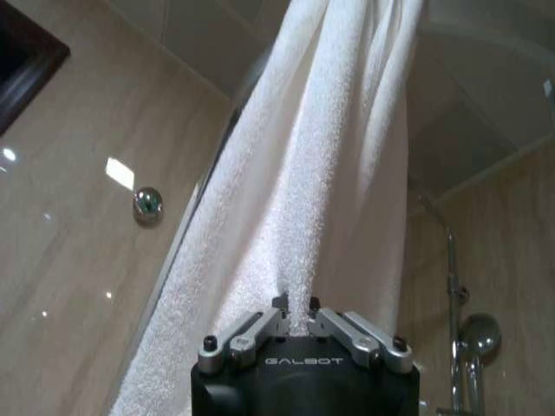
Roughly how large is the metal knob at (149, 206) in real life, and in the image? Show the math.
True size ≈ 9.0 cm
Opposite edges: (133, 206), (162, 206)
Size in pixels = 162 − 133 = 29 px
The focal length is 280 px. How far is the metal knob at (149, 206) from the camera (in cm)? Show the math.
Distance from the camera = focal length × true size / size in pixels = 280 × 9.0 / 29 = 86.9 cm
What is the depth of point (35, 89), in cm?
88.6
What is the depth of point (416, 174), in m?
1.113
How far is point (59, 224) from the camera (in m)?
0.813
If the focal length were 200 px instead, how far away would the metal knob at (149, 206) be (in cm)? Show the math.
Distance from the camera = focal length × true size / size in pixels = 200 × 9.0 / 29 = 62.1 cm
